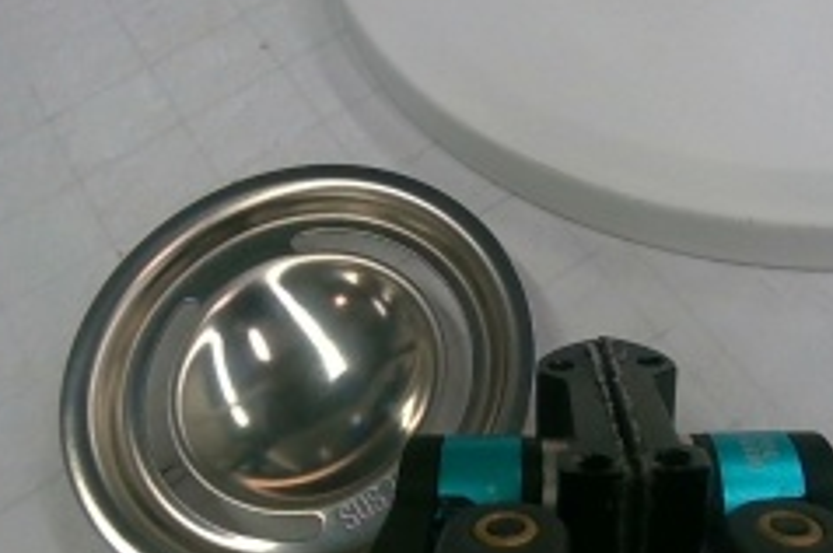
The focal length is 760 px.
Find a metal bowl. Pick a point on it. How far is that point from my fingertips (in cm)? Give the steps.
Where the fingertips would meet: pixel (580, 421), depth ≈ 11.2 cm
Metal bowl: pixel (306, 330), depth ≈ 12.1 cm
Ahead = object depth − fingertip depth = 12.1 − 11.2 = 0.9 cm
Right of the fingertips ≈ -4.3 cm
Down from the fingertips ≈ -1.4 cm
Total distance = √(ahead² + right² + down²) = √(0.9² + (-4.3)² + (-1.4)²) = 4.6 cm
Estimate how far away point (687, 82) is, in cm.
13.3
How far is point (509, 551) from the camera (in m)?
0.063
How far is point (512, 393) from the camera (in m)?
0.104
